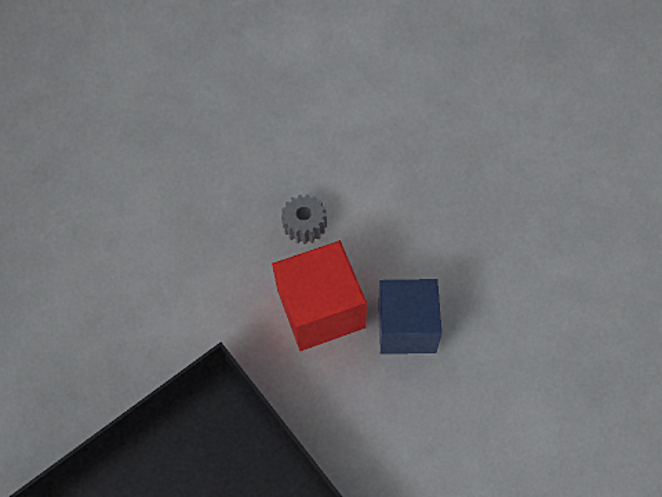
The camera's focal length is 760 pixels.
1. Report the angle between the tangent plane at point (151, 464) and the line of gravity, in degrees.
~90 deg
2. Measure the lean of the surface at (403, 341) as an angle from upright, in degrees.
~0 deg
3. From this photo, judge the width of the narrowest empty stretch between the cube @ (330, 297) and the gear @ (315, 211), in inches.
~0.8 inches
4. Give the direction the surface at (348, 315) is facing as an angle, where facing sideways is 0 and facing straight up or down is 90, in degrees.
~1 deg
